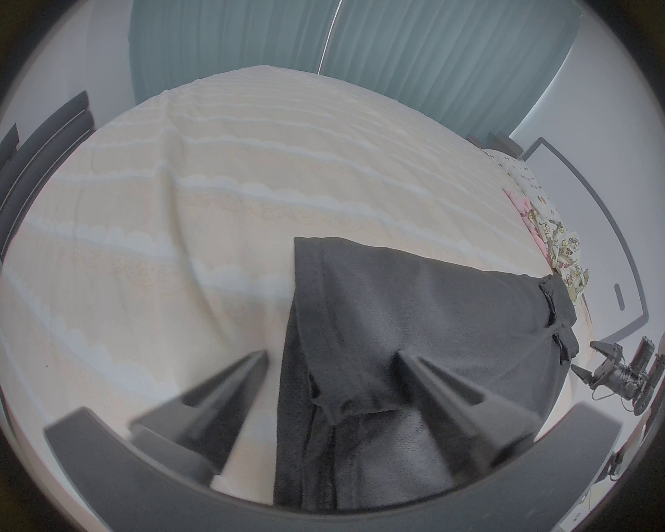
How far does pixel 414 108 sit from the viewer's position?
40.69 inches

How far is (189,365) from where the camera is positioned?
68 millimetres

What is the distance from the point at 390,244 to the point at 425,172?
0.643 ft

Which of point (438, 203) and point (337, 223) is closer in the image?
point (337, 223)

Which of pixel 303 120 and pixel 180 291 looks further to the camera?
pixel 303 120

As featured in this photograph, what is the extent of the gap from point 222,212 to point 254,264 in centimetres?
5.0

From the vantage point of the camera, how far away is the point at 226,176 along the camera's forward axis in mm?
133

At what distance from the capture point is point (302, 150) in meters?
0.181

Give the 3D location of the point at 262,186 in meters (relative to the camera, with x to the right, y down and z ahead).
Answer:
(-0.059, -0.067, 0.138)

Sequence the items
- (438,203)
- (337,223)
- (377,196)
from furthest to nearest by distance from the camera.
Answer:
(438,203) > (377,196) > (337,223)

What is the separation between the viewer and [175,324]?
0.242 feet

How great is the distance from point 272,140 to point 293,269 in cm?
16.8

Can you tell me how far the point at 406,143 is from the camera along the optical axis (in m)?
0.300

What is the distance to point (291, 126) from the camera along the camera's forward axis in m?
0.207

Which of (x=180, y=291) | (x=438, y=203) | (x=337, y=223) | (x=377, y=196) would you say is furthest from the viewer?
(x=438, y=203)

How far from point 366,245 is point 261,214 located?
83 mm

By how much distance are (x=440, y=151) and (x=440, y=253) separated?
1.274 feet

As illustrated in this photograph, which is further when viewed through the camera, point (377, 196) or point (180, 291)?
point (377, 196)

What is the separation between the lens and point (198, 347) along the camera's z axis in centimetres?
7.4

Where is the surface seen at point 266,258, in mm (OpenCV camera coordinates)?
(-41, -4, 110)

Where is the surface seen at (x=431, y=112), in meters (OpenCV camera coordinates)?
(0.797, -1.228, 1.042)

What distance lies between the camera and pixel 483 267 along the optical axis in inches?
6.99
